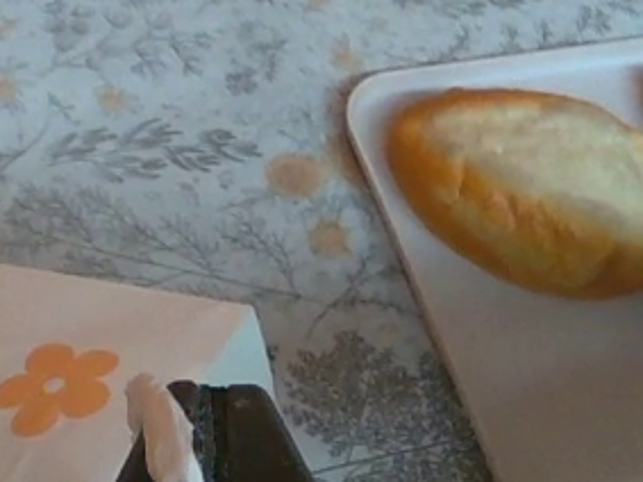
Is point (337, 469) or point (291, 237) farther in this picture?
point (291, 237)

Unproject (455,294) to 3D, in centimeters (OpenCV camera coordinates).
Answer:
(6.2, 2.4, 44.2)

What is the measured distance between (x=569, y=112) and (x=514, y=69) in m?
0.09

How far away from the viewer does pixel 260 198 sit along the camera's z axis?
17.57 inches

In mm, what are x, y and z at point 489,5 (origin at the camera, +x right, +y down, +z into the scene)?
(104, -146, 555)

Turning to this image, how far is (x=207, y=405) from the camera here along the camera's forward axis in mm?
86

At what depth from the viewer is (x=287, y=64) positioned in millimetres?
496

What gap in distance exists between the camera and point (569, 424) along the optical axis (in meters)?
0.42

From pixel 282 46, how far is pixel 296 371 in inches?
7.63

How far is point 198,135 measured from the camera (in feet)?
1.50

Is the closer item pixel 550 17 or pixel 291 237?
pixel 291 237

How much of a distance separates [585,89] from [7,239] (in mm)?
334

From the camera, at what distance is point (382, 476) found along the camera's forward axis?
392mm

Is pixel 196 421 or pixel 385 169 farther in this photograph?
pixel 385 169

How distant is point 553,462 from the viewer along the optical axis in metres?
0.41

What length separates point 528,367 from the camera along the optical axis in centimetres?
43.1

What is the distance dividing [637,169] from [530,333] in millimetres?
90

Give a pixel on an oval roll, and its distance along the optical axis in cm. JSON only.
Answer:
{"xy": [535, 185], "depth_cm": 41.9}
